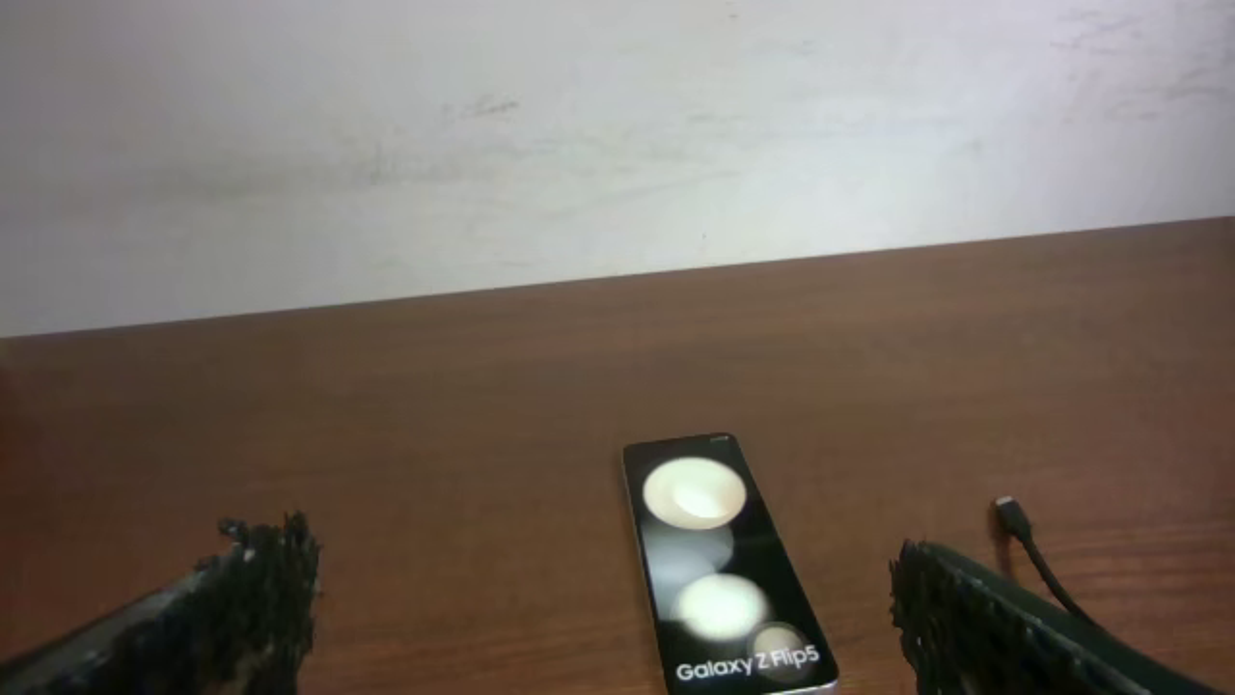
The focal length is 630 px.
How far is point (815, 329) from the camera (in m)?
0.514
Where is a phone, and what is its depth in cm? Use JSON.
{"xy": [740, 636], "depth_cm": 27.2}
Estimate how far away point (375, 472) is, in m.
0.395
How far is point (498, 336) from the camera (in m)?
0.542
